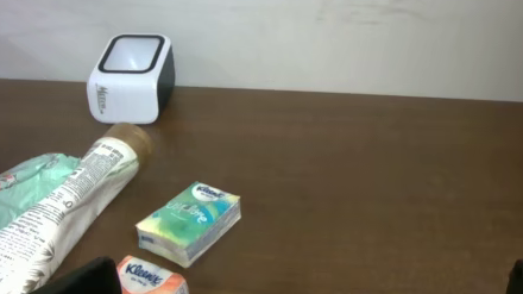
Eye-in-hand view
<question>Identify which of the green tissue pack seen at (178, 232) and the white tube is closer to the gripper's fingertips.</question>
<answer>The green tissue pack.</answer>
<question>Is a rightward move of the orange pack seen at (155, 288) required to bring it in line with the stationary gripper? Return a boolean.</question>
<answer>True</answer>
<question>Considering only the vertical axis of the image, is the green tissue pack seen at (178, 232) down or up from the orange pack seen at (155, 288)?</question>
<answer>Up.</answer>
